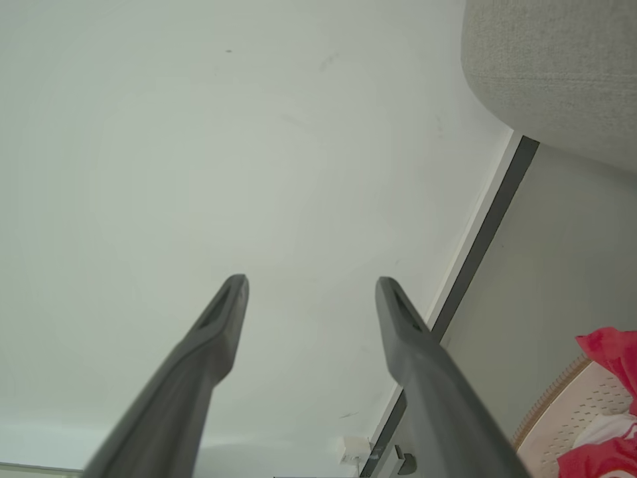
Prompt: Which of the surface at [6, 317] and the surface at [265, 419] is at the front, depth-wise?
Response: It's the surface at [6, 317].

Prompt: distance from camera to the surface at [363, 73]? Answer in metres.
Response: I'd say 0.565 m.

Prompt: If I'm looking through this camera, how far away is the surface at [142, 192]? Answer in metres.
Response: I'd estimate 0.616 m.

